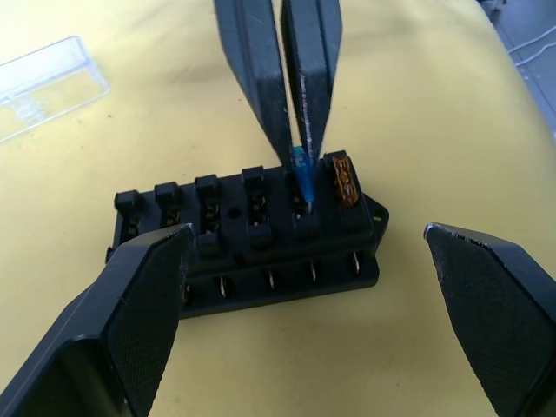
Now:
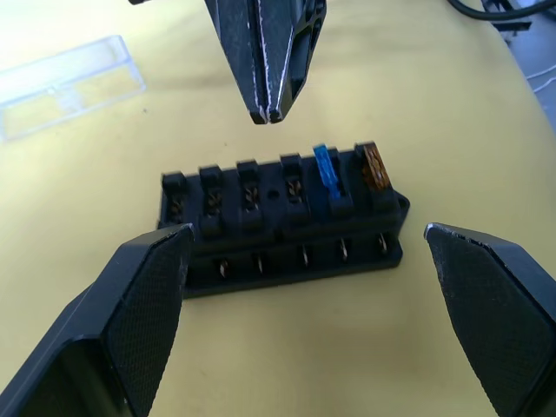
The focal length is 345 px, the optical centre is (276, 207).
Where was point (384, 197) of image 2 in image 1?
[353, 216]
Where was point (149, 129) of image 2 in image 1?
[114, 137]
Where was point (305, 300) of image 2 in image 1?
[277, 323]
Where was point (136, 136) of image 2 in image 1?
[100, 146]
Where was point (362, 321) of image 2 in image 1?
[338, 345]
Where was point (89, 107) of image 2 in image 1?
[51, 115]
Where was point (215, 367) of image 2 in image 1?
[180, 402]
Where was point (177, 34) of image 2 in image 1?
[144, 28]
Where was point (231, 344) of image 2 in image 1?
[198, 376]
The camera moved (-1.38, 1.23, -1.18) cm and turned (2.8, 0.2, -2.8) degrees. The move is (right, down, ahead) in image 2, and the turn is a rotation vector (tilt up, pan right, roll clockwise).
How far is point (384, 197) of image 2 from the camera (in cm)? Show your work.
In image 1: (353, 216)
Lens distortion: small
Corrected for the turn = (353, 216) rotated by (-2.8, -0.2, 2.8) degrees = (351, 237)
Disparity in y = 237 - 197 = 40 px
Pixels from centre = 237 - 207 = 30 px
Depth = (focal length * move down - pixels from centre * move ahead) / disparity = (345 * 1.23 - 30 * (-1.18)) / 40 = (424.35 - (-35.4)) / 40 = 459.75 / 40 = 11.5 cm
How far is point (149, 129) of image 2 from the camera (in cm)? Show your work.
In image 1: (114, 137)
Lens distortion: small
Corrected for the turn = (114, 137) rotated by (-2.8, -0.2, 2.8) degrees = (117, 147)
Disparity in x = 117 - 149 = -32 px
Pixels from centre = 117 - 276 = -159 px
Depth = (focal length * move right - pixels from centre * move ahead) / disparity = (345 * (-1.38) - (-159) * (-1.18)) / (-32) = (-476.1 - 187.62) / (-32) = -663.72 / (-32) = 20.7 cm
